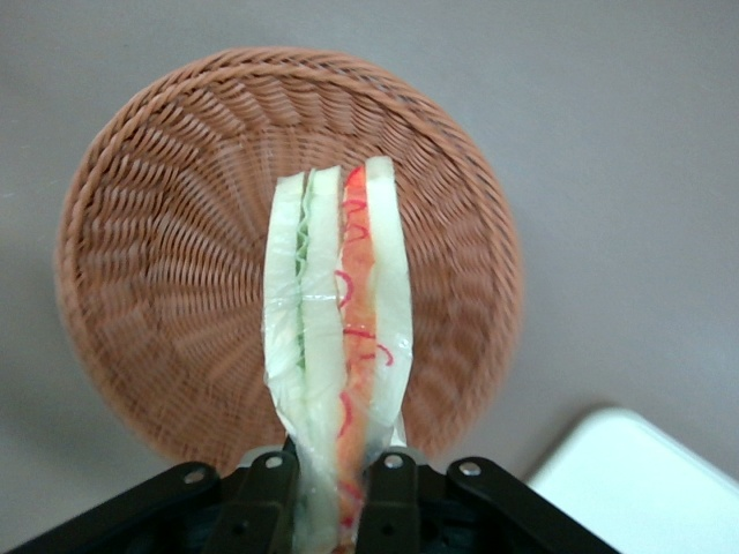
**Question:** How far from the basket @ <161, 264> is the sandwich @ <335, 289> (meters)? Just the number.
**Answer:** 0.231

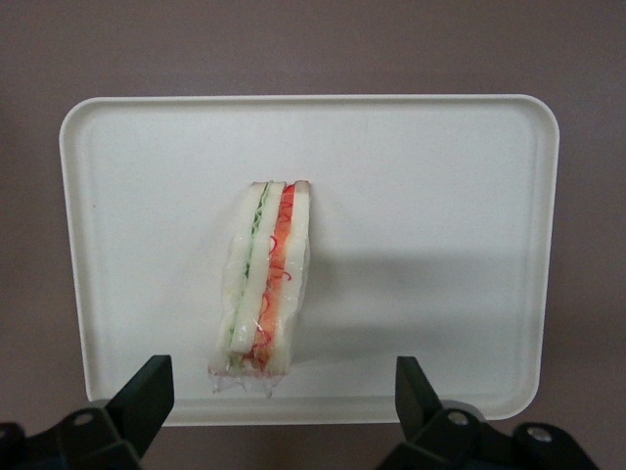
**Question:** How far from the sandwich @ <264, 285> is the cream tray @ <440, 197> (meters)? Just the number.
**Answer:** 0.158

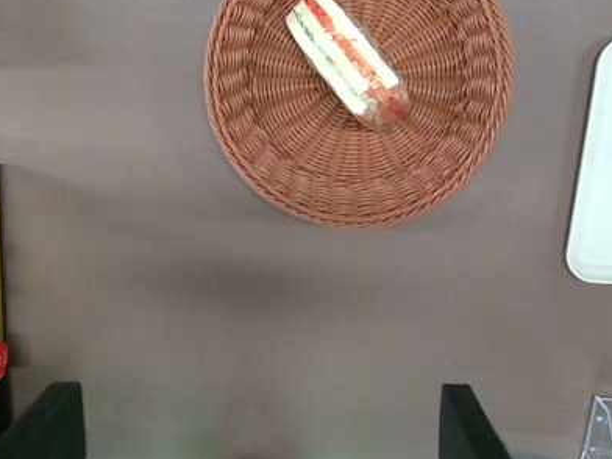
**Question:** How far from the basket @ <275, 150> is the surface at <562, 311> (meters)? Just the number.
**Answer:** 0.371

